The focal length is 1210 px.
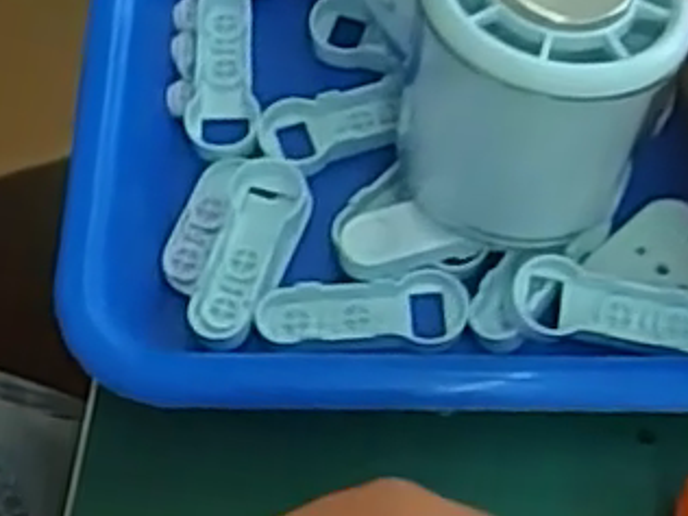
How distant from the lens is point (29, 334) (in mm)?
517

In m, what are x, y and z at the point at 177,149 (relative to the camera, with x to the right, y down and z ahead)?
(-0.043, -0.028, 0.318)

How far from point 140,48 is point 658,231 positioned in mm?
144

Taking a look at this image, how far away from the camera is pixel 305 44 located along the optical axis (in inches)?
12.72

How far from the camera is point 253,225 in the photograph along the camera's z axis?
305 millimetres

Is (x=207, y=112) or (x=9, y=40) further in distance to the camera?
(x=9, y=40)

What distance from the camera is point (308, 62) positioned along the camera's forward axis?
321mm

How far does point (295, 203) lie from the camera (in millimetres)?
308

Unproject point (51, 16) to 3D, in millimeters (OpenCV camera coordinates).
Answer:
(-152, -125, 638)

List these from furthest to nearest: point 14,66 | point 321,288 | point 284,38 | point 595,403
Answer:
1. point 14,66
2. point 284,38
3. point 321,288
4. point 595,403

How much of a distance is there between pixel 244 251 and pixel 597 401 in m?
0.094

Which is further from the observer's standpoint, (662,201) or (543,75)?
(662,201)

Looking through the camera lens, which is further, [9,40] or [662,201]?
[9,40]

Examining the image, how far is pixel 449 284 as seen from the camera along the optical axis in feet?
0.966

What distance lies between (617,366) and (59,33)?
44.9cm

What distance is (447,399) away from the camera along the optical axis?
0.866 ft

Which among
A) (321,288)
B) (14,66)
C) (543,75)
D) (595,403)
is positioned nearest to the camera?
(543,75)

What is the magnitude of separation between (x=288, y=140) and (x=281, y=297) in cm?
4.8

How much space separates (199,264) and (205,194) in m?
0.019

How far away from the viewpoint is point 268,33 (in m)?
0.328

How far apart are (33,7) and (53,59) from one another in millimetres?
33

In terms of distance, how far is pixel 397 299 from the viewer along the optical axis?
0.976ft

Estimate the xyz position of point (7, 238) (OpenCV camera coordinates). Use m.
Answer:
(-0.143, -0.008, 0.519)
